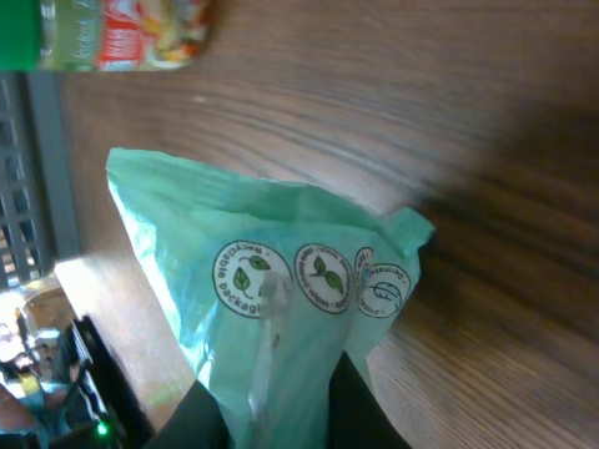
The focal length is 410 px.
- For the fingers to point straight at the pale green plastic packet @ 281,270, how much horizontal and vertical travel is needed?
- 0.0 inches right, then 1.3 inches up
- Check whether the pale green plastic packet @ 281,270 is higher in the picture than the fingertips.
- yes
